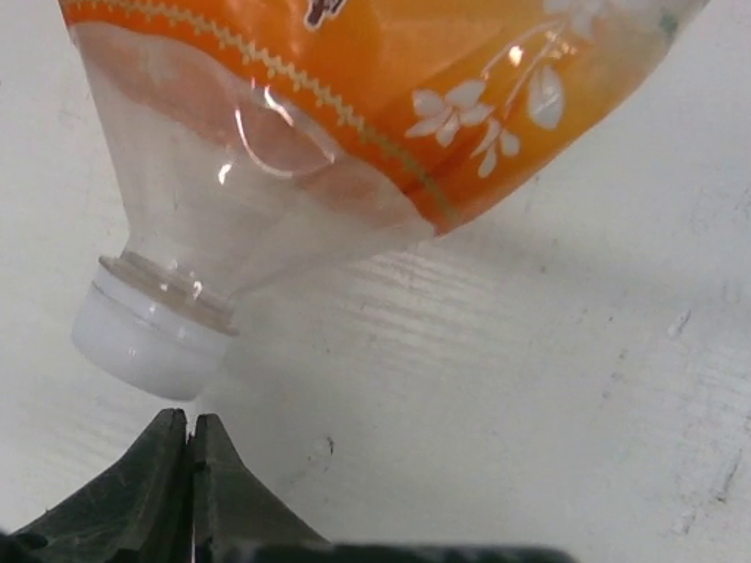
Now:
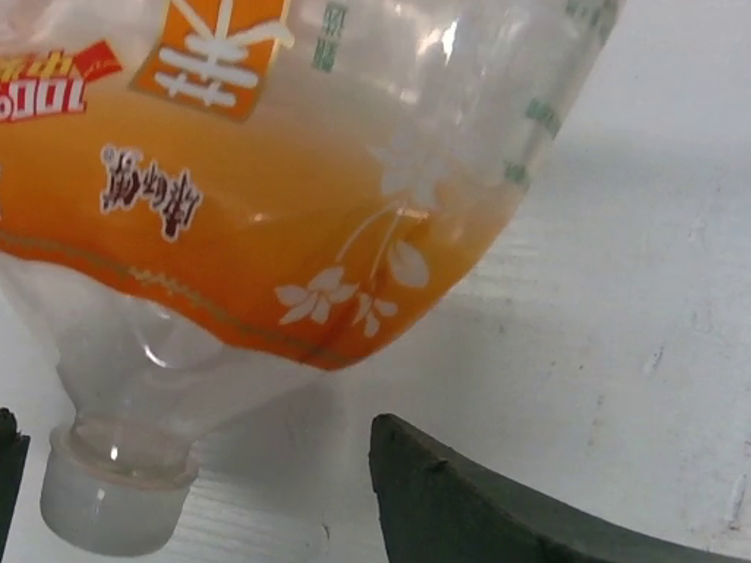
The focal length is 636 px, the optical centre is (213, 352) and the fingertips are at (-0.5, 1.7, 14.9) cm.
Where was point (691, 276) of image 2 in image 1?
[730, 247]
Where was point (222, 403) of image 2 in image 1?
[297, 243]
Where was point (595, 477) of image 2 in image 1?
[603, 429]
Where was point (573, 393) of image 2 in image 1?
[598, 343]
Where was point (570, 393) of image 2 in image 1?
[595, 342]
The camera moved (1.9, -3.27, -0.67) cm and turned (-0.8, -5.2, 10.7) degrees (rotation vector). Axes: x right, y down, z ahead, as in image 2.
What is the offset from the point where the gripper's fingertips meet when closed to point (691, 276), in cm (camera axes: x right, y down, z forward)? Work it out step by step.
In image 1: (730, 247)
Lens distortion: small
Corrected for the turn = (730, 247) rotated by (0.8, 5.2, -10.7) degrees = (803, 121)
Shift in y = 121 - 276 = -155 px
Pixels from centre = 121 - 352 = -231 px
Depth = (focal length × move down - pixels from centre × move ahead) / shift = (636 × (-3.27) - (-231) × (-0.67)) / (-155) = (-2079.72 - 154.77) / (-155) = -2234.49 / (-155) = 14.4 cm
Right of the camera ≈ 11.0 cm
Down from the camera ≈ -1.8 cm
From the fingertips = (right, down, depth) - fingertips = (11.0, -1.8, 14.4) - (-0.5, 1.7, 14.9) = (11.5, -3.5, -0.5) cm
Between the fingers? no
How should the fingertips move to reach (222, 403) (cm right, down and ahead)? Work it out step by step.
In image 1: (297, 243)
Lens distortion: small
Corrected for the turn = (297, 243) rotated by (0.8, 5.2, -10.7) degrees = (333, 213)
Shift in y = 213 - 403 = -190 px
Pixels from centre = 213 - 352 = -139 px
Depth = (focal length × move down - pixels from centre × move ahead) / shift = (636 × (-3.27) - (-139) × (-0.67)) / (-190) = (-2079.72 - 93.13) / (-190) = -2172.85 / (-190) = 11.4 cm
Right of the camera = (x - centre x) × depth / focal length = (222 - 213) × 11.4 / 636 = 0.2 cm
Down from the camera = (y - centre y) × depth / focal length = (403 - 352) × 11.4 / 636 = 0.9 cm
From the fingertips = (right, down, depth) - fingertips = (0.2, 0.9, 11.4) - (-0.5, 1.7, 14.9) = (0.7, -0.8, -3.5) cm
Between the fingers? no
